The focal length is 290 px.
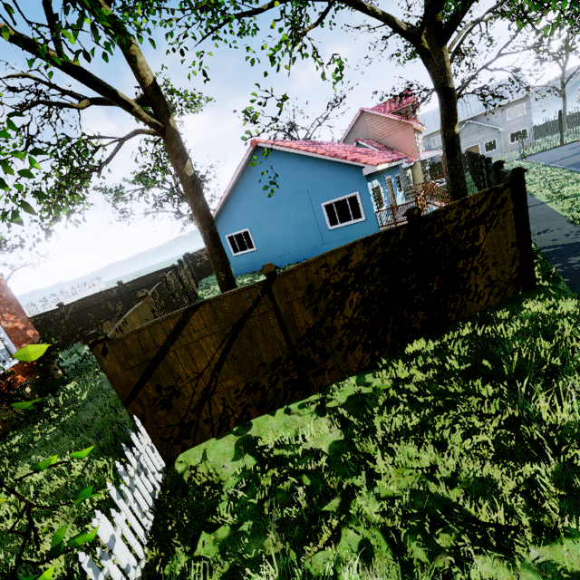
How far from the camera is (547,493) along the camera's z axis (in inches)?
109

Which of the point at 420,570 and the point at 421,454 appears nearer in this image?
the point at 420,570

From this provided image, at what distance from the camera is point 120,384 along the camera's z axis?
4473mm

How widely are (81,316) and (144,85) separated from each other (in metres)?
13.7

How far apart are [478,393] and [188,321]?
14.9ft

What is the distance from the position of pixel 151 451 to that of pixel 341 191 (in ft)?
43.1

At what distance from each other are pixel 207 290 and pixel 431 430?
15709 mm

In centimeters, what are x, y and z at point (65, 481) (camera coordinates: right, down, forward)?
(-396, 338, 512)

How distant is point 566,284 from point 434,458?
5.56 m

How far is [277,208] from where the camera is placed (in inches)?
642

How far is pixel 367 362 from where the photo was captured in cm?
571

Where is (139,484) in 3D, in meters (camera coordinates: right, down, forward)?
(-2.03, 2.61, 3.90)

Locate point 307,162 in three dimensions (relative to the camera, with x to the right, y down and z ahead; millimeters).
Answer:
(885, -6377, 14523)

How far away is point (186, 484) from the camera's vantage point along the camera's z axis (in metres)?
4.41

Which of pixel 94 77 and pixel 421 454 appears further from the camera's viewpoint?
pixel 94 77

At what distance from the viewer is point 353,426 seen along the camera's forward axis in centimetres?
450

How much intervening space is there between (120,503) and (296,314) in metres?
3.42

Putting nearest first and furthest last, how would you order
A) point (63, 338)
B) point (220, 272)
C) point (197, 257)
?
1. point (220, 272)
2. point (63, 338)
3. point (197, 257)

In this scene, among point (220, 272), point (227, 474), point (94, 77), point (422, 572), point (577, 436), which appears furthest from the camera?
point (220, 272)

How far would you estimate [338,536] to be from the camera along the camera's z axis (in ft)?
10.1

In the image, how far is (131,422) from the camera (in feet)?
21.4

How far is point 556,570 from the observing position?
92.0 inches

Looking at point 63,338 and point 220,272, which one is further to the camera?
point 63,338
